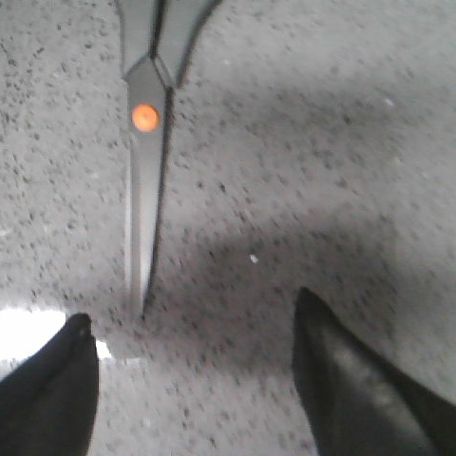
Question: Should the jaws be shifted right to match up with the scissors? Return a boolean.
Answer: false

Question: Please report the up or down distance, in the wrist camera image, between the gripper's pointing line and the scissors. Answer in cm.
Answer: Just 7.5 centimeters up.

